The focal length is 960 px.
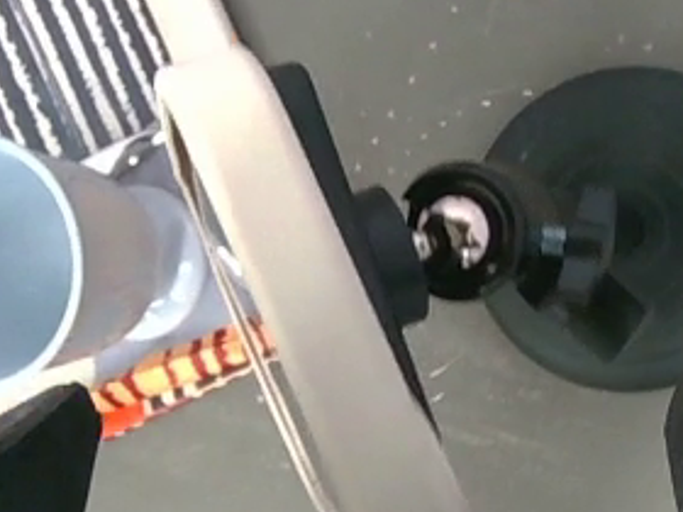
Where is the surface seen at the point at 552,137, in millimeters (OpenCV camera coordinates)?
(73, -41, 329)

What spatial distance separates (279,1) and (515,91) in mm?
105

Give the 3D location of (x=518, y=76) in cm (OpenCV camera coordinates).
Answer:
(6.5, -6.6, 34.9)

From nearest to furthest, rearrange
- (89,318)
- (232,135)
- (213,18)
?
(232,135), (89,318), (213,18)

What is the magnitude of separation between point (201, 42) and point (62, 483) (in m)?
0.274

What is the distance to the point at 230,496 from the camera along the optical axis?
1.305 ft

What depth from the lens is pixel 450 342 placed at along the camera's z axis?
1.183ft

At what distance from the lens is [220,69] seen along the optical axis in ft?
0.366

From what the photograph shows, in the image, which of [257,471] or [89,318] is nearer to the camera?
[89,318]

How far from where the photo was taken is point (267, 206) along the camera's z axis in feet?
0.353

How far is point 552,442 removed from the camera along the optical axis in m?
0.346

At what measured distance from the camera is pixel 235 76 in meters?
0.111

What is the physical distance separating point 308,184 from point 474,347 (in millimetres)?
258

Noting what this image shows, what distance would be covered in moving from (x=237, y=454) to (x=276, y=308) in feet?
0.992

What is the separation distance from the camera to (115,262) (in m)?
0.328

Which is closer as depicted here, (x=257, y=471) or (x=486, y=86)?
(x=486, y=86)

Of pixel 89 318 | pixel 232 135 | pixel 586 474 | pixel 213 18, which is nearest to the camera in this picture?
pixel 232 135

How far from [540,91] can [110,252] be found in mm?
162

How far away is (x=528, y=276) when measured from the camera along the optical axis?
0.179 metres

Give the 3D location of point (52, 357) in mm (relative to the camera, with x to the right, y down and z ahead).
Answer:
(-92, 33, 313)

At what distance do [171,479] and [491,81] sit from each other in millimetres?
211

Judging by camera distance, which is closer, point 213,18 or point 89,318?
point 89,318

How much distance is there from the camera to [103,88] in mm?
415
